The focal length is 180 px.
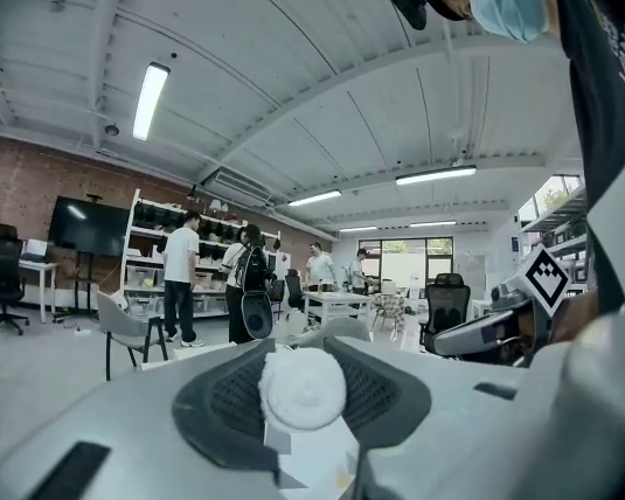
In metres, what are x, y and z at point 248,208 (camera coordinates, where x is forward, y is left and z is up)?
(4.184, 1.602, 1.053)

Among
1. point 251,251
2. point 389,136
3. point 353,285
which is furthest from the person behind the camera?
point 353,285

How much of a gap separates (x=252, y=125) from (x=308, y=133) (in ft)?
2.57

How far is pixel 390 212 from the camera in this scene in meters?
4.79

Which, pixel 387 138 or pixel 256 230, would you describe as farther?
pixel 387 138

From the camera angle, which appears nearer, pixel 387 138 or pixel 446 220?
pixel 387 138

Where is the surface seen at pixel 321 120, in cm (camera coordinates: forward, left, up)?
(198.0, -14.6, 165.5)

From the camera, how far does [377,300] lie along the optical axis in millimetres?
3467

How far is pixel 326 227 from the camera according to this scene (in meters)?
5.62

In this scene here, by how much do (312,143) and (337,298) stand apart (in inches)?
88.32

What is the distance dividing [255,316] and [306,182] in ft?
9.79

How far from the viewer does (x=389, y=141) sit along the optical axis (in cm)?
224.3

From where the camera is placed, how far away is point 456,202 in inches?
146.88

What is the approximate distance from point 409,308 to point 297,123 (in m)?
5.65

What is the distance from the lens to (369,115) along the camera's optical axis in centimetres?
182.1

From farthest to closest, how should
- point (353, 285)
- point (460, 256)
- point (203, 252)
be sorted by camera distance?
point (460, 256) > point (353, 285) > point (203, 252)

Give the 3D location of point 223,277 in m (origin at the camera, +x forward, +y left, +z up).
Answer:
(3.191, 1.744, -0.544)

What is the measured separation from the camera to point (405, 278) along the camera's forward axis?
5297 mm

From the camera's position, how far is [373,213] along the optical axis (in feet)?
16.52

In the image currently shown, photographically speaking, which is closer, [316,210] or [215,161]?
[215,161]

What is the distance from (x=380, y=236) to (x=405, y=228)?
0.84 metres

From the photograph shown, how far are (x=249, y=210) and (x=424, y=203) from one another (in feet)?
14.76

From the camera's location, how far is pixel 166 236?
220.5cm
